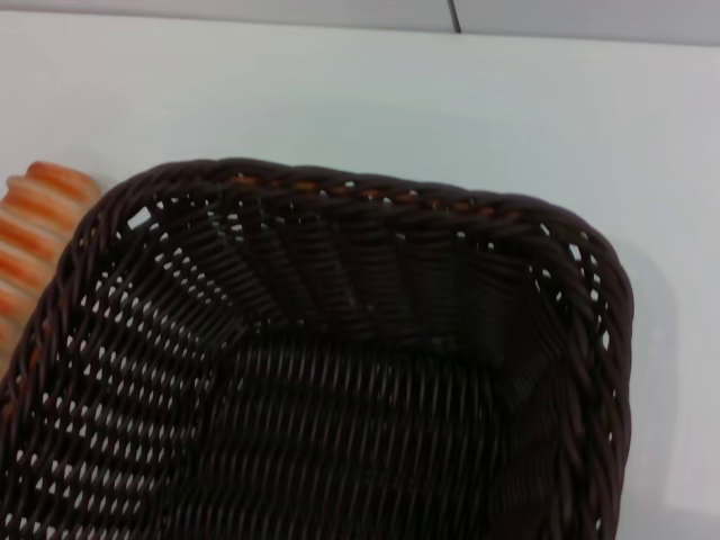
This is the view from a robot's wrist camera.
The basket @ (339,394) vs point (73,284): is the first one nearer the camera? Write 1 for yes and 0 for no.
0
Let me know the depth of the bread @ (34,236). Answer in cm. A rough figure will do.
35 centimetres.
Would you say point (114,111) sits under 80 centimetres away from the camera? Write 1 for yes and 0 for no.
1
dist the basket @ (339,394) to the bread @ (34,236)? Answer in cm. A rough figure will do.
18 centimetres.
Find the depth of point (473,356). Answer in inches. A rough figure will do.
11 inches.
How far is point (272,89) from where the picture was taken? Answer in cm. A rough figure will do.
40 centimetres.
